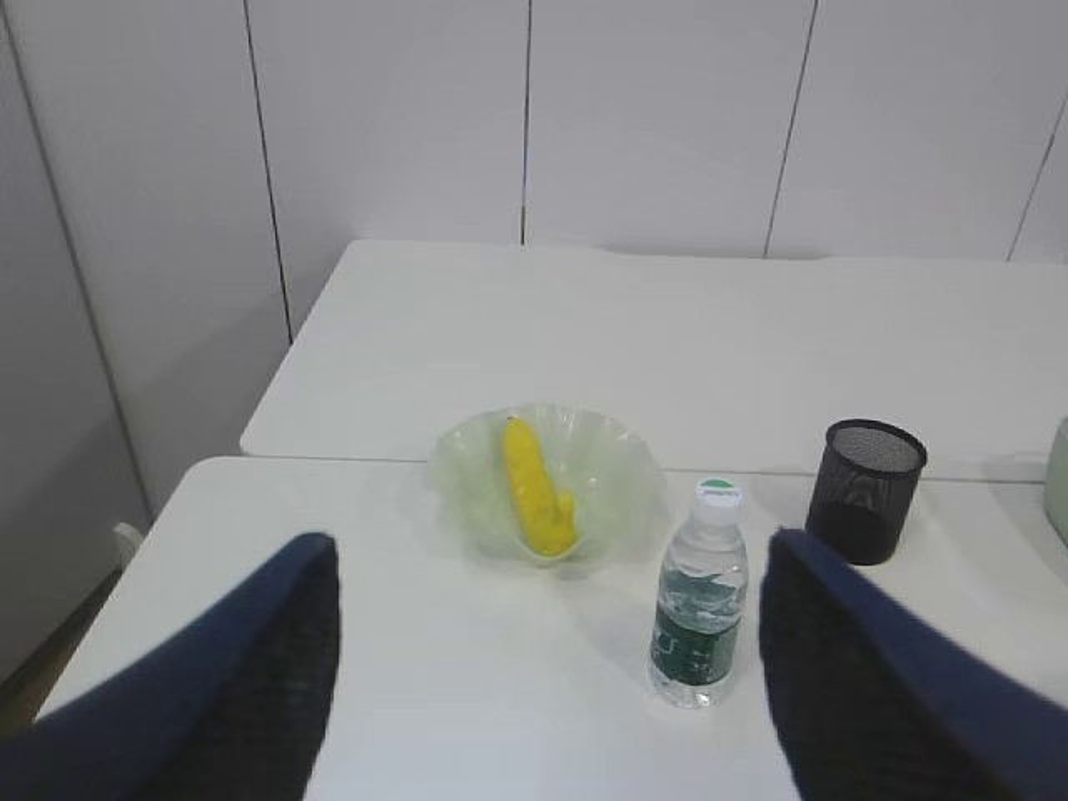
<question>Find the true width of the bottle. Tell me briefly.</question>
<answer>I'd put it at 0.058 m.</answer>
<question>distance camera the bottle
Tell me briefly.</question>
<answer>Looks like 0.551 m.</answer>
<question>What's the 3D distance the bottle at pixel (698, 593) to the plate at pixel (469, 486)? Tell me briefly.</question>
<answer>Estimated: 0.290 m.</answer>
